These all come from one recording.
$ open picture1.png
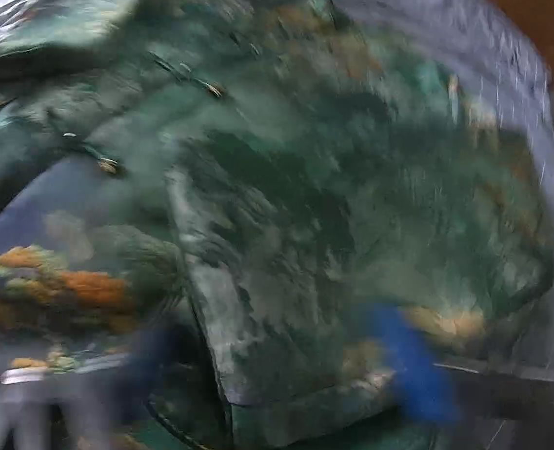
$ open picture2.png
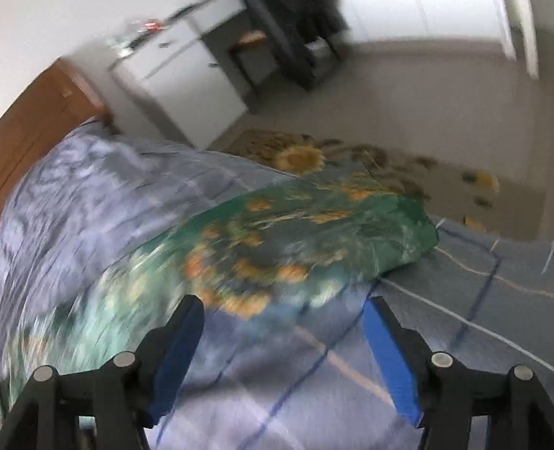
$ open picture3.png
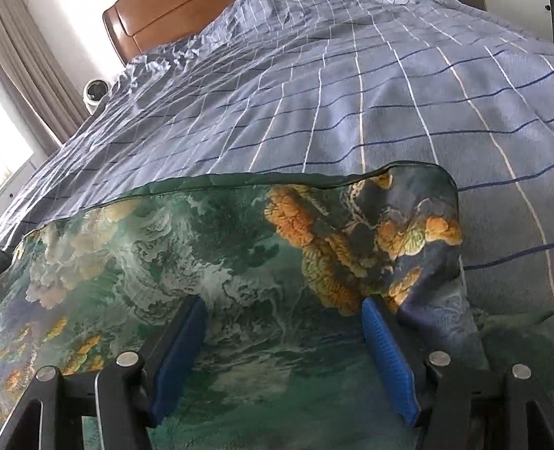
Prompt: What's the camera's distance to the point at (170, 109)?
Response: 0.489 meters

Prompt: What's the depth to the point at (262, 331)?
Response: 0.119 meters

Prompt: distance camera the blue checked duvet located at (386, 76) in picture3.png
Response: 0.269 meters

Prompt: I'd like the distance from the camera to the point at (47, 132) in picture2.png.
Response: 1.260 meters

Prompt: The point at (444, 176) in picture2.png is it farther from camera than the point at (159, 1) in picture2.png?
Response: Nope

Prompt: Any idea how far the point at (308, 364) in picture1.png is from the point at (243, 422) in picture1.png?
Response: 0.030 meters

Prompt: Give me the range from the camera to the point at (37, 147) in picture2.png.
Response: 1.240 meters

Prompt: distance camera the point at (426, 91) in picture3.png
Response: 0.221 meters

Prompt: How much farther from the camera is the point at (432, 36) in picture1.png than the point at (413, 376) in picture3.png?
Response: 0.492 meters

